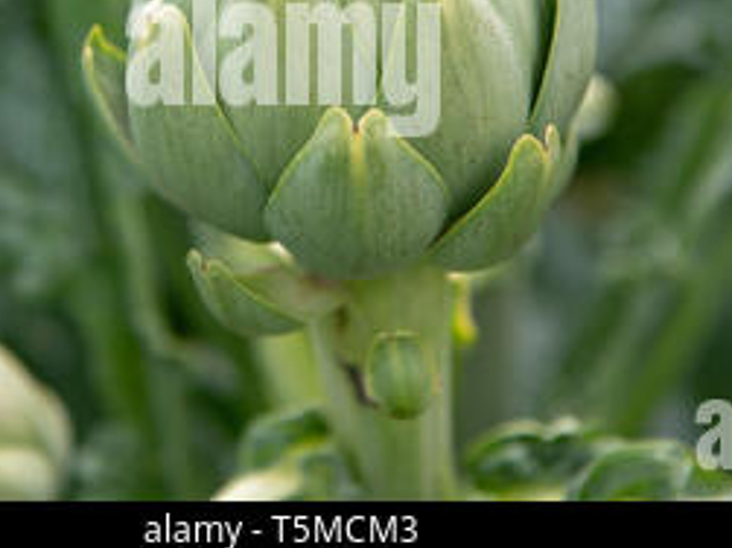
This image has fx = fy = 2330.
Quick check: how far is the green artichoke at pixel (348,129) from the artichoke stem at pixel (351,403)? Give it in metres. 0.082
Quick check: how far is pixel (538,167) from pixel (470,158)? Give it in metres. 0.012
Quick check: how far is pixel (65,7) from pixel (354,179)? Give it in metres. 0.178
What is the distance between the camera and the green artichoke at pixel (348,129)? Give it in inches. 15.8
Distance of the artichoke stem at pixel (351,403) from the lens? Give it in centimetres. 46.1
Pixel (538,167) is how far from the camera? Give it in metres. 0.408
